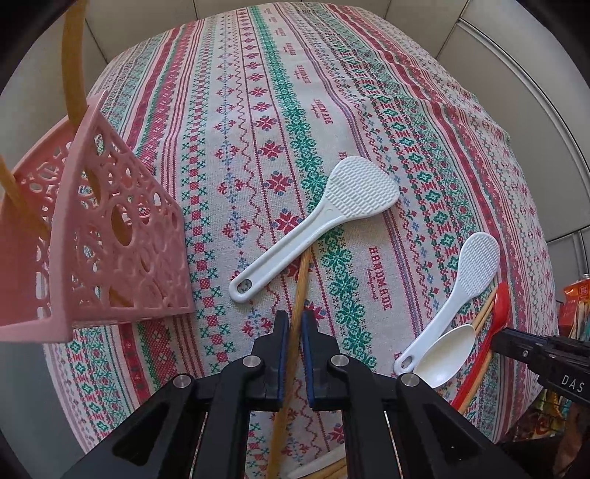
distance camera to point x=347, y=348 - 12.8 centimeters
depth at point x=435, y=315 - 13.6 centimeters
lens-to-point x=143, y=324 distance - 12.1 centimeters
point x=321, y=305 observed depth - 13.2 centimeters
distance from point x=321, y=305 to point x=435, y=315 - 8.5 centimeters
viewer distance to point x=230, y=248 - 13.5 centimeters
point x=228, y=283 distance from point x=143, y=324 - 6.7 centimeters
